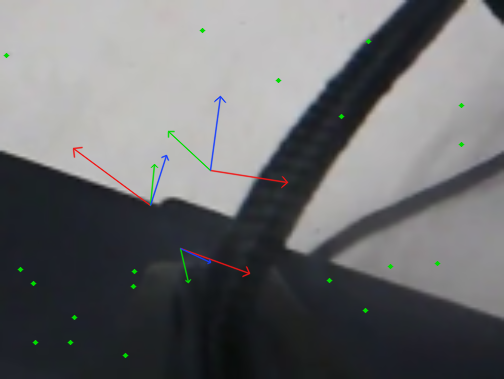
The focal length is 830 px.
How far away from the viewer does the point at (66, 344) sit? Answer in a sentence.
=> Its depth is about 238 mm.
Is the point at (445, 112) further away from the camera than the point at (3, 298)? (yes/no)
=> Yes.
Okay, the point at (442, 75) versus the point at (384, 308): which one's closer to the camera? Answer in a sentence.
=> That would be the point at (384, 308).
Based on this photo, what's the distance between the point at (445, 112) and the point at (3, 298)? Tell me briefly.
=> Approximately 217 mm.
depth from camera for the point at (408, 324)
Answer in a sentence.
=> It's about 259 mm away.
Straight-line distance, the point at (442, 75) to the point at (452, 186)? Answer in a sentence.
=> They're about 59 mm apart.
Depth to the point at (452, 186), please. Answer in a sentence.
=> It's about 357 mm away.
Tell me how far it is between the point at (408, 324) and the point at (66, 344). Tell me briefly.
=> 102 mm
